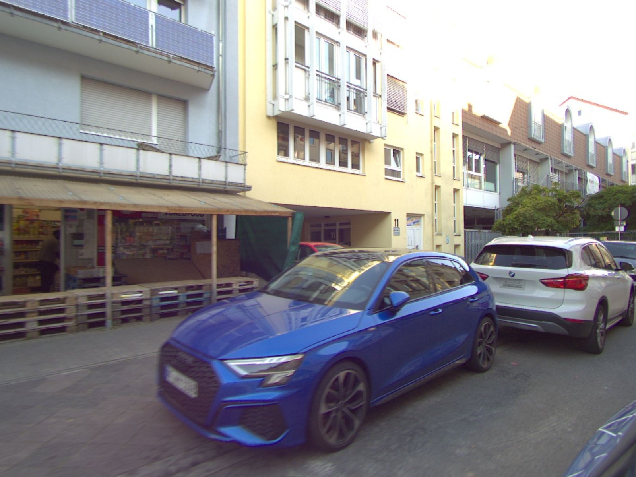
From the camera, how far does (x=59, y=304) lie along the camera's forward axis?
5945mm

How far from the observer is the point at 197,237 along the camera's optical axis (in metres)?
10.6

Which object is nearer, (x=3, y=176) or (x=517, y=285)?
(x=517, y=285)

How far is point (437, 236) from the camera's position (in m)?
19.1

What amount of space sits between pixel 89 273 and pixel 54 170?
2155 millimetres

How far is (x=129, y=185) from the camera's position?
8779mm

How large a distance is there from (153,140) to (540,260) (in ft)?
29.1

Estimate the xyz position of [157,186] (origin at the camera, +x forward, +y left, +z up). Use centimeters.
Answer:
(1005, 419, 130)

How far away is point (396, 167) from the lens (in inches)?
683

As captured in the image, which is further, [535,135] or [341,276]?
[535,135]

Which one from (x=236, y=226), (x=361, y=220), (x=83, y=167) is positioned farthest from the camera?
(x=361, y=220)

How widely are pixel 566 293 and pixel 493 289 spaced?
1073 millimetres

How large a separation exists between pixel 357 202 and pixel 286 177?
11.7ft

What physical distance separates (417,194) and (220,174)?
10.8 m

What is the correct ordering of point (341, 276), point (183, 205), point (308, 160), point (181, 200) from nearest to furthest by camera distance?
point (341, 276), point (183, 205), point (181, 200), point (308, 160)

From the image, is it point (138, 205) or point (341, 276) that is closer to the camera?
point (341, 276)

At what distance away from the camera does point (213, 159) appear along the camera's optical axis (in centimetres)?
998

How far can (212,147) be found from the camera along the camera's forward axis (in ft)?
36.0

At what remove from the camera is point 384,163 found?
16.6 metres

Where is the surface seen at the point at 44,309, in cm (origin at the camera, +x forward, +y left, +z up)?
(626, 450, -113)

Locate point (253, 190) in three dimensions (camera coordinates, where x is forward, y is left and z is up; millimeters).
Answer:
(12014, 1998, 1404)

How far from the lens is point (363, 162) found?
1578 cm

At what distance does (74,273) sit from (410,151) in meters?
14.2
